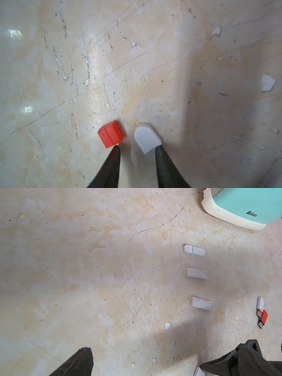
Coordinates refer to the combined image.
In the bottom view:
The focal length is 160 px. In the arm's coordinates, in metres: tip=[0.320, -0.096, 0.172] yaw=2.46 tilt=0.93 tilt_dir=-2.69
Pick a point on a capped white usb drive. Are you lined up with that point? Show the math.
Capped white usb drive: pixel (193, 249)
Spot straight below the gripper: (110, 341)
Offset right in the image ≈ 0.160 m
Offset up in the image ≈ 0.171 m
Image right, in the arm's axes = (cos(yaw), sin(yaw)) = (cos(2.46), sin(2.46)) = (-0.777, 0.630)
Image up, in the arm's axes = (-sin(yaw), cos(yaw)) = (-0.630, -0.777)
Move = offset right · image right + offset up · image up = 0.160 · (-0.777, 0.630) + 0.171 · (-0.630, -0.777) = (-0.232, -0.032) m
Goal = tip + move = (0.320, -0.096) + (-0.232, -0.032) = (0.088, -0.128) m
Distance to move = √((-0.232)² + (-0.032)²) = 0.234 m
Lined up (within 0.02 m)? 0.234 ≥ 0.02, so no
